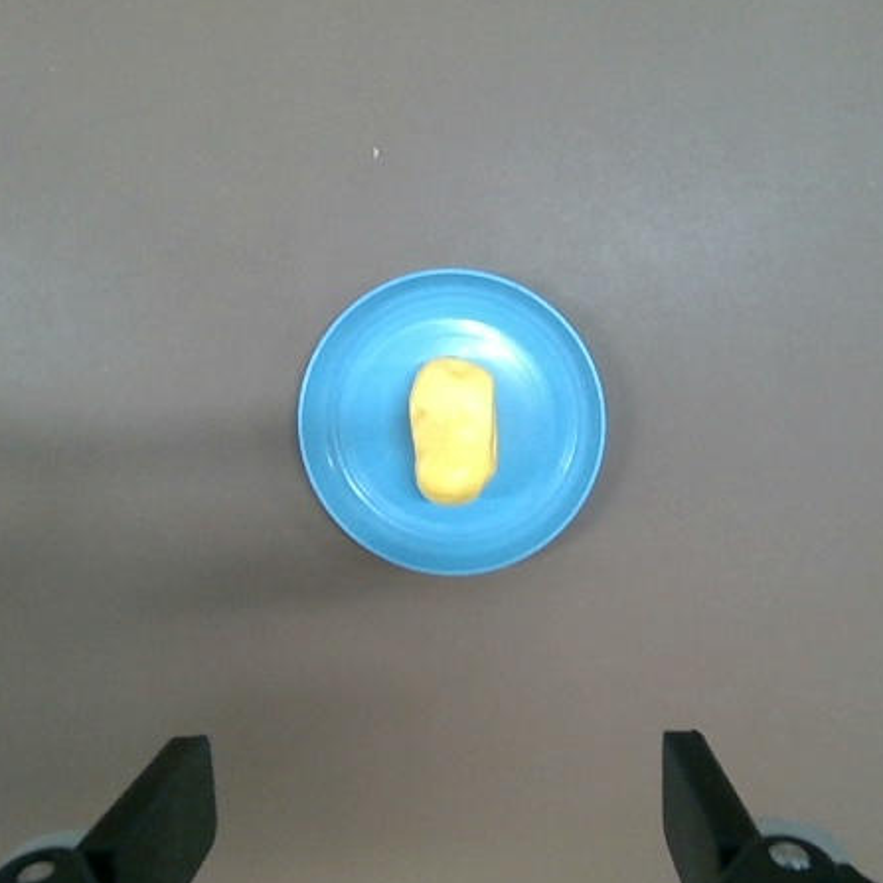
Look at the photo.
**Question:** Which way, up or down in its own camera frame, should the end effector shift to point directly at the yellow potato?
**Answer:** up

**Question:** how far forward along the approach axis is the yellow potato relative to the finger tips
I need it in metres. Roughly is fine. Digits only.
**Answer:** 0.31

